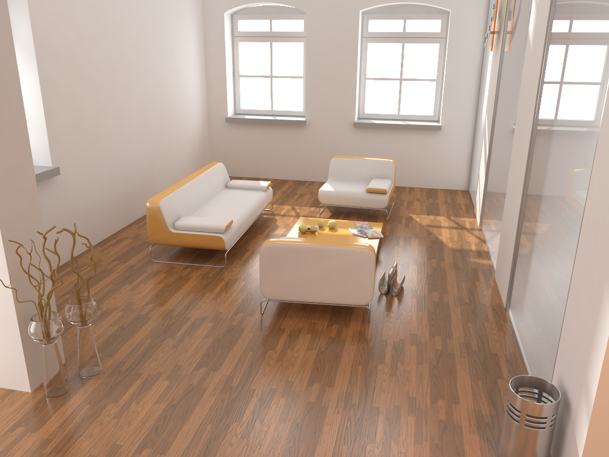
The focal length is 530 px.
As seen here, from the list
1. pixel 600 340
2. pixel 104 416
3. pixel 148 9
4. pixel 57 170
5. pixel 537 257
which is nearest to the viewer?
pixel 600 340

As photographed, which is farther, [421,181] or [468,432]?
[421,181]

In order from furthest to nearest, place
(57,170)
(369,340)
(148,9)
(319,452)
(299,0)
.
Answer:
(299,0)
(148,9)
(57,170)
(369,340)
(319,452)

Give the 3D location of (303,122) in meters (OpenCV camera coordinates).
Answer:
(-0.01, -1.68, 8.40)

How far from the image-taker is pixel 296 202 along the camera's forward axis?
755 centimetres

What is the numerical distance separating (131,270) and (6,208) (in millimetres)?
2231

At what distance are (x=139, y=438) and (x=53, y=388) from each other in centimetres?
74

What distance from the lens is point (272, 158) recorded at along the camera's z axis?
878 cm

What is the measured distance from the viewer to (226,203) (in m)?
6.19

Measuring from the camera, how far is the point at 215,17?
8.24m

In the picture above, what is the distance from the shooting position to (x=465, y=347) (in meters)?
3.93

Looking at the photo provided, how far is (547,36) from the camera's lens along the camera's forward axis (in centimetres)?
378

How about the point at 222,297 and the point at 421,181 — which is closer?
the point at 222,297

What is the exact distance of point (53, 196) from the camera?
514 cm

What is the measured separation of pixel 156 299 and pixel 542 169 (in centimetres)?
328

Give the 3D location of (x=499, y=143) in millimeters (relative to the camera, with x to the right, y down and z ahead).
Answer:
(2079, -908, 5614)

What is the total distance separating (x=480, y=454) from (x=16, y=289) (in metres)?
2.75

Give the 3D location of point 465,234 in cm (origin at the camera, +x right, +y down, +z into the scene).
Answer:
(194, 7, 633)

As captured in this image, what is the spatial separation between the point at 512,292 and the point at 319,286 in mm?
1612

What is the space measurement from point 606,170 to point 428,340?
2.02m

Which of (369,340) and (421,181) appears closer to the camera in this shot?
(369,340)

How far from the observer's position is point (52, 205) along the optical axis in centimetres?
513

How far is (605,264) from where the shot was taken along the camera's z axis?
2.33m
